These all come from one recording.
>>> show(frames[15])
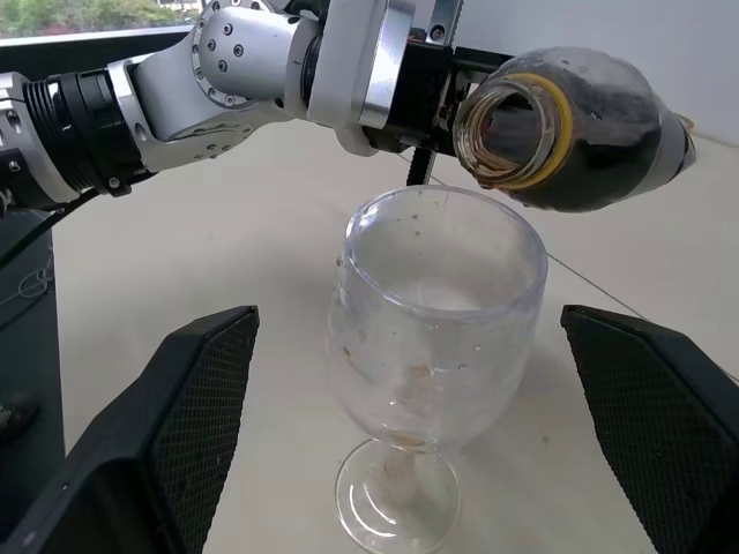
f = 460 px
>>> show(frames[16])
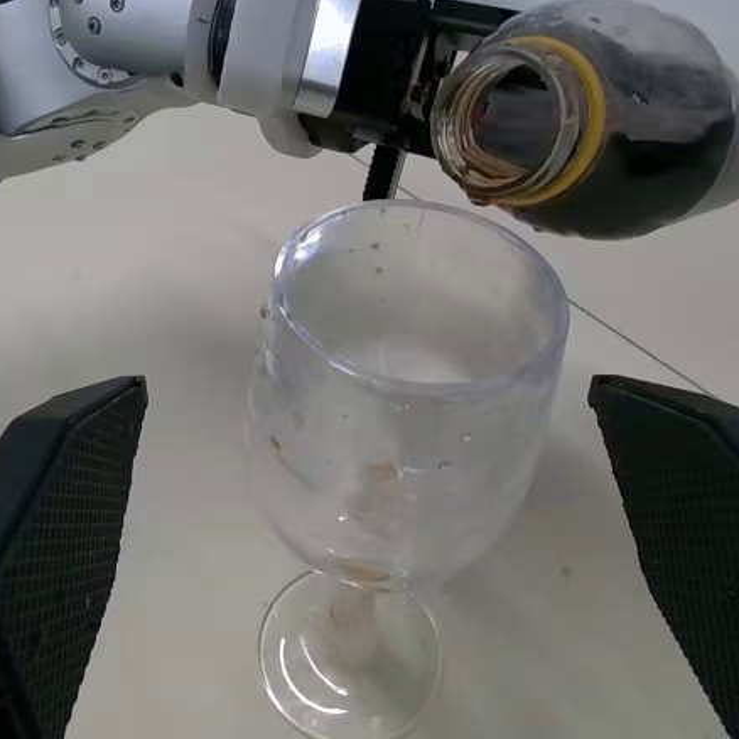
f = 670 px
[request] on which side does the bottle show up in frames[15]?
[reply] right
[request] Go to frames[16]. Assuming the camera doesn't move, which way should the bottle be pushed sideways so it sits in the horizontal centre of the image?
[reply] left
